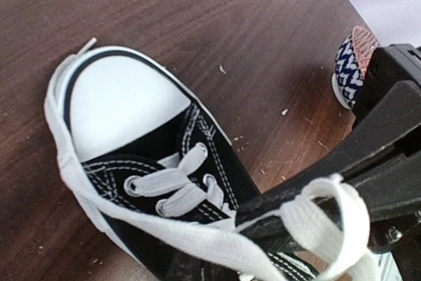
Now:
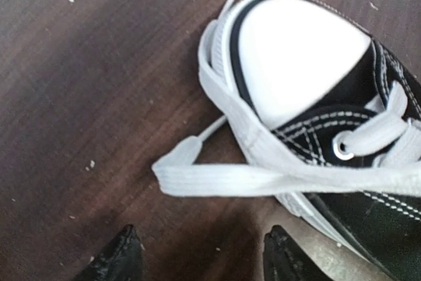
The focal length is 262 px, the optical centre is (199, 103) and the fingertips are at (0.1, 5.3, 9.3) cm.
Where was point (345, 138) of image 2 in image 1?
[135, 181]
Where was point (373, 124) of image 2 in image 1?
[158, 175]
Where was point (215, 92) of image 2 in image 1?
[51, 118]
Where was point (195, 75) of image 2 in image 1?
[43, 100]
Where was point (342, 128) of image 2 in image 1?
[133, 172]
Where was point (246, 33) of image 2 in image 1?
[81, 82]
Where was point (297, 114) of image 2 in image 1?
[101, 154]
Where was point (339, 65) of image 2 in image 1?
[148, 122]
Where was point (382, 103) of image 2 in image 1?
[178, 159]
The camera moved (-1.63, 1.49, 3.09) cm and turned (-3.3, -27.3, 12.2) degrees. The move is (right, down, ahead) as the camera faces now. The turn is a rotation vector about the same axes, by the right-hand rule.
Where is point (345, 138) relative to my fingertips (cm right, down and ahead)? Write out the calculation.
In image 1: (135, 181)
Lens distortion: too large to triangulate
Depth by eye ~ 7.7 cm
Right of the camera ~ 4.8 cm
Down from the camera ~ 1.2 cm
From the fingertips = (right, down, depth) - fingertips = (4.8, 1.2, 7.7) - (0.1, 5.3, 9.3) = (4.7, -4.1, -1.6) cm
Between the fingers? no
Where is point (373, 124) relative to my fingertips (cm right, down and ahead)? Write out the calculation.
In image 1: (158, 175)
Lens distortion: too large to triangulate
Depth by eye ~ 7.4 cm
Right of the camera ~ 5.7 cm
Down from the camera ~ 0.7 cm
From the fingertips = (right, down, depth) - fingertips = (5.7, 0.7, 7.4) - (0.1, 5.3, 9.3) = (5.6, -4.6, -1.9) cm
Between the fingers? no
